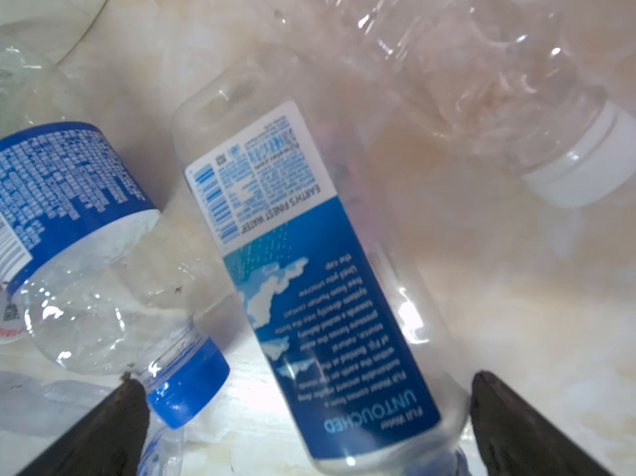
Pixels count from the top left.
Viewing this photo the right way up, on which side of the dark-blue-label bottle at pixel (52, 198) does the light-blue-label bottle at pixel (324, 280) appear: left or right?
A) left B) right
B) right
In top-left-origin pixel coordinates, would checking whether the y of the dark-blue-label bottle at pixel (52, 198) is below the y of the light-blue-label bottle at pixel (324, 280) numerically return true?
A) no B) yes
B) yes
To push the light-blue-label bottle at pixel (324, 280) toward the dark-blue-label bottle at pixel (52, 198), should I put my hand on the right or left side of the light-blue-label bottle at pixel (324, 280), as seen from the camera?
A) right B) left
A) right
